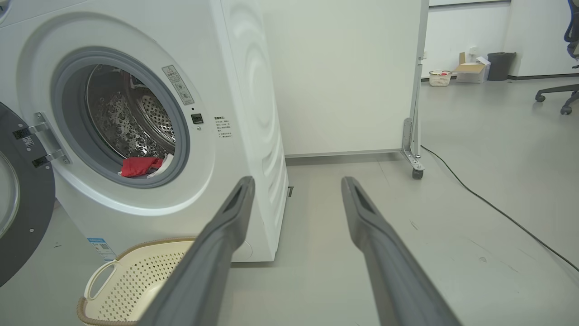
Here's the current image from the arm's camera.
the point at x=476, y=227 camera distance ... 69 cm
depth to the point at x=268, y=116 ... 72 cm
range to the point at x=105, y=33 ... 39 cm
